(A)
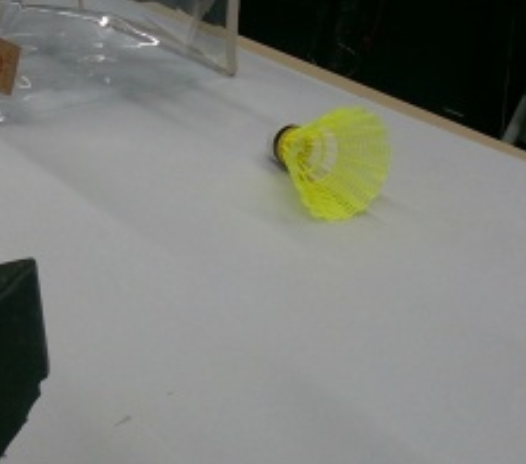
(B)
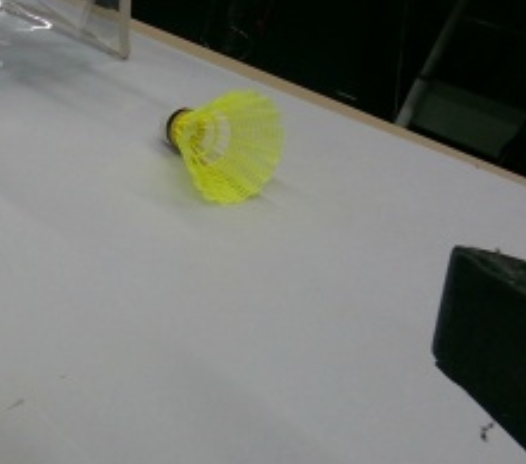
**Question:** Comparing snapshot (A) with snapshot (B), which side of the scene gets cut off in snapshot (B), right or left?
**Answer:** left

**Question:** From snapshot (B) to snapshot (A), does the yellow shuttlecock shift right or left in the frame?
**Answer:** right

